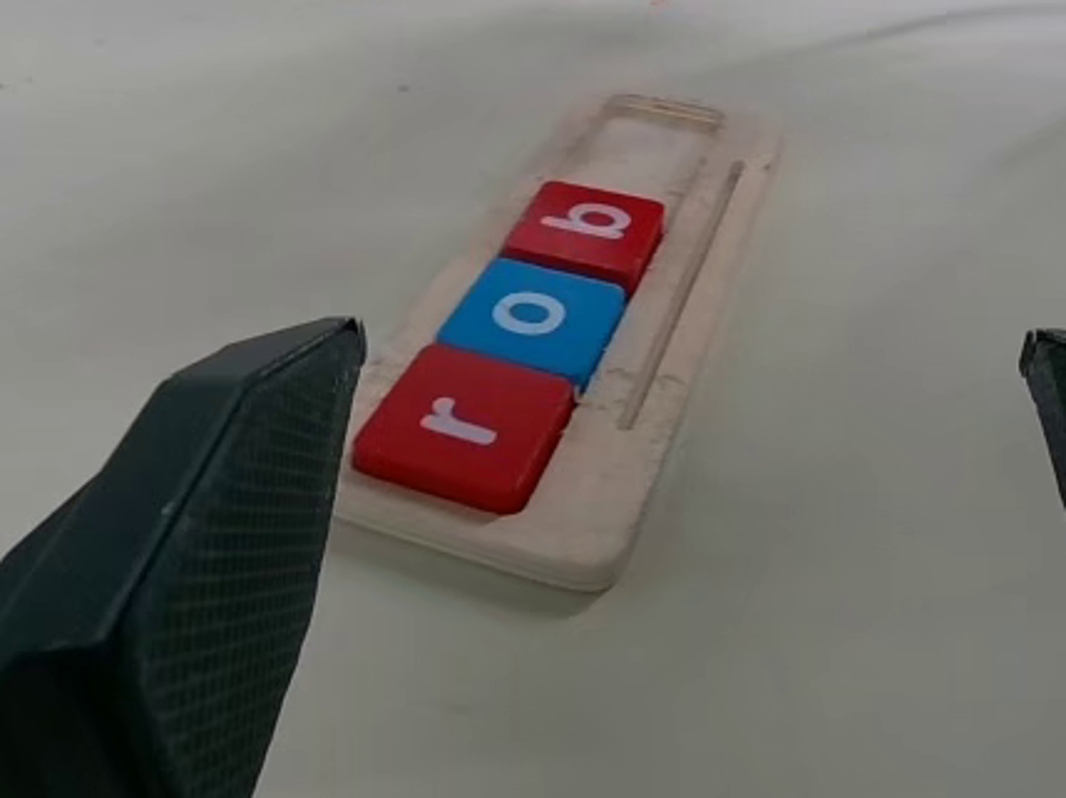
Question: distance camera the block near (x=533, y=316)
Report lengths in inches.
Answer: The block near (x=533, y=316) sits about 8.2 in away.

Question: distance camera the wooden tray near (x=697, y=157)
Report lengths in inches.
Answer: The wooden tray near (x=697, y=157) sits about 11.1 in away.

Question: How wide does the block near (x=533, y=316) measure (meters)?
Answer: 0.033 m

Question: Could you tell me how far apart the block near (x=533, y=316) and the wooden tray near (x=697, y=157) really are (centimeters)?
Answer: The distance is about 9.5 cm.

